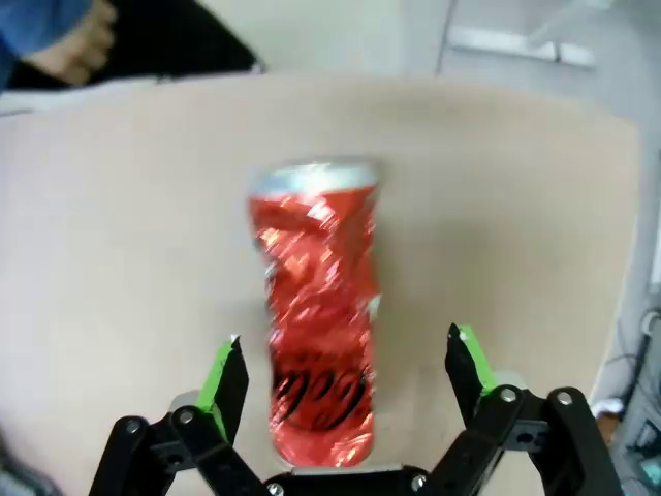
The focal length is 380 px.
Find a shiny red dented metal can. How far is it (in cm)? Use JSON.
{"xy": [311, 207], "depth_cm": 12.7}
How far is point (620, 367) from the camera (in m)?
1.04
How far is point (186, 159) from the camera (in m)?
0.18
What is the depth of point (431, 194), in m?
0.17
